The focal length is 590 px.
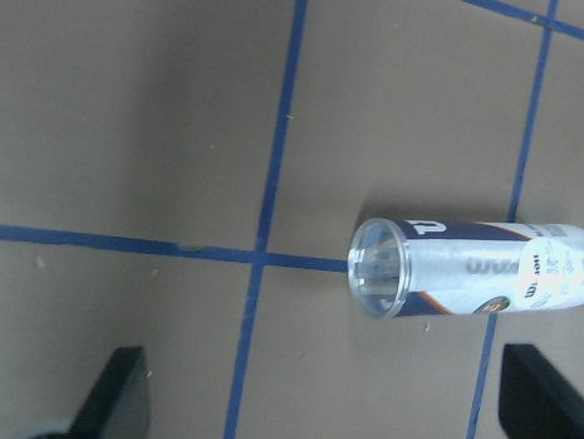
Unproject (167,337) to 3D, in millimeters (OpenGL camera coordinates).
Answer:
(-90, -86, -425)

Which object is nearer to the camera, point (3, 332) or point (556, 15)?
point (3, 332)

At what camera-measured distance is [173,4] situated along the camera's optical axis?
40.1 cm

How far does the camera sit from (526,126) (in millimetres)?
536

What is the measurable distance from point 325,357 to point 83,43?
0.297 m

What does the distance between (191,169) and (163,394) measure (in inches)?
6.51

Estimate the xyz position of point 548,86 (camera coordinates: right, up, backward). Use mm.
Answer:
(234, 122, -540)

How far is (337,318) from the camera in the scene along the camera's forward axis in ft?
1.574

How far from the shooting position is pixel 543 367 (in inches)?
5.18

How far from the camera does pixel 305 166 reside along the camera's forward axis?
454 mm

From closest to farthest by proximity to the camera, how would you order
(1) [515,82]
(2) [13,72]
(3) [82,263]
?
(2) [13,72] → (3) [82,263] → (1) [515,82]

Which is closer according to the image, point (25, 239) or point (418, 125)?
point (25, 239)

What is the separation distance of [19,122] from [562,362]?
53.2 centimetres

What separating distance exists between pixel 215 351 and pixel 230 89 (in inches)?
7.63

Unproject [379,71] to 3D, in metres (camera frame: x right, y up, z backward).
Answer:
(0.070, 0.118, -0.470)

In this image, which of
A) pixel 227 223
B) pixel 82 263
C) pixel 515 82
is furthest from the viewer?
pixel 515 82

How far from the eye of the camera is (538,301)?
0.469 meters

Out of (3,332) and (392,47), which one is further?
(392,47)

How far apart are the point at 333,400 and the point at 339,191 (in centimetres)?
17.2

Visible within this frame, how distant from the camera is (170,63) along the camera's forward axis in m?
0.405

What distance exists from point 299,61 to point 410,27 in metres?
0.103

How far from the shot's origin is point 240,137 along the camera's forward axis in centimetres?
43.1

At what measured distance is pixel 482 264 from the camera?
44.2cm
